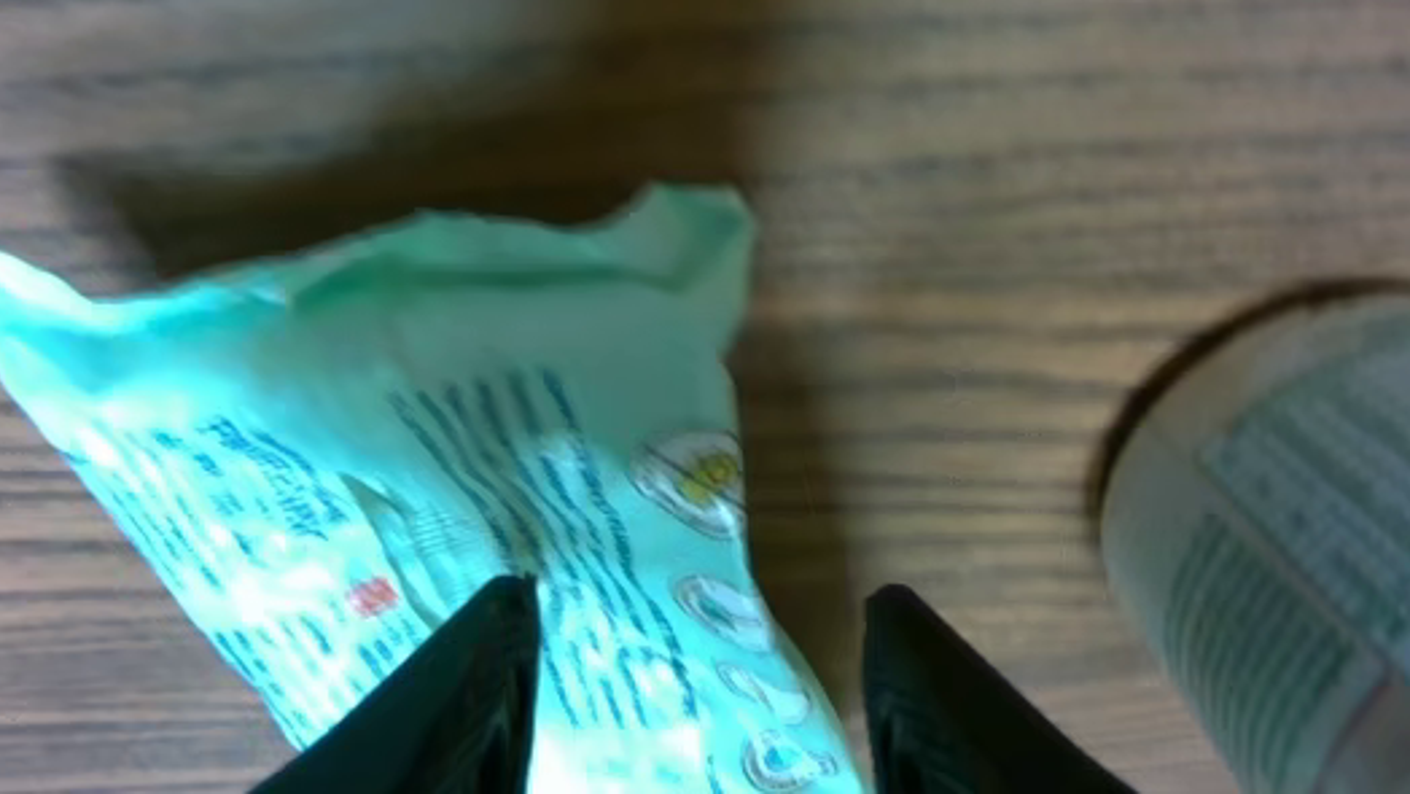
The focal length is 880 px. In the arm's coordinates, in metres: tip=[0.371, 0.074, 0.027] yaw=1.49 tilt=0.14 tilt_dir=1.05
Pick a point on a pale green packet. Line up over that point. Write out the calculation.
Pale green packet: at (402, 415)
Spot straight below the gripper: (698, 574)
Error right in the picture ≈ -0.032 m
Error up in the picture ≈ 0.022 m
Picture right, in the arm's axes = (cos(yaw), sin(yaw)) = (cos(1.49), sin(1.49)) = (0.081, 0.997)
Picture up, in the arm's axes = (-sin(yaw), cos(yaw)) = (-0.997, 0.081)
Move = error right × picture right + error up × picture up = -0.032 × (0.081, 0.997) + 0.022 × (-0.997, 0.081) = (-0.025, -0.030) m
New position = tip + move = (0.371, 0.074) + (-0.025, -0.030) = (0.346, 0.044) m
Distance to move = √((-0.025)² + (-0.030)²) = 0.039 m
Lined up to begin with (within 0.02 m)? 0.039 ≥ 0.02, so no
